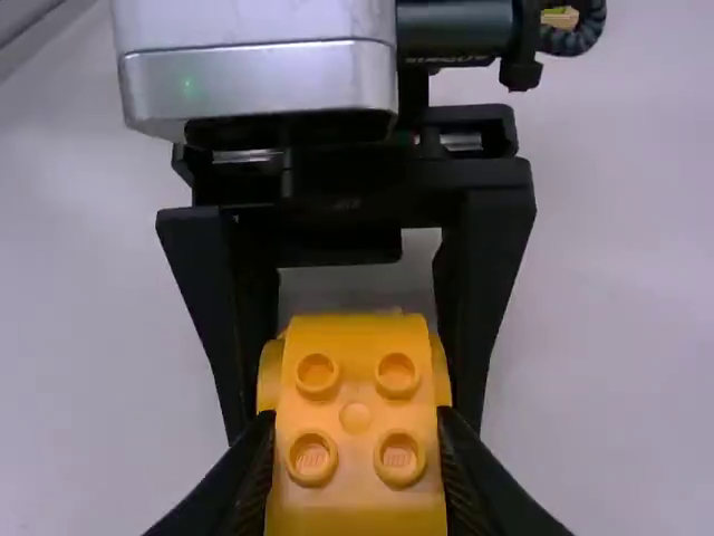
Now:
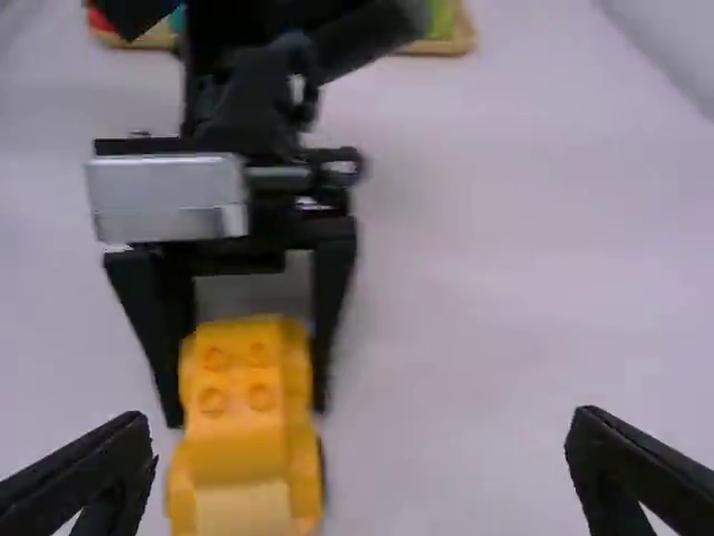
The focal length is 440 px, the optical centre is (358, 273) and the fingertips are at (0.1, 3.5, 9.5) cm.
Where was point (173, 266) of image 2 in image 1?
[253, 240]
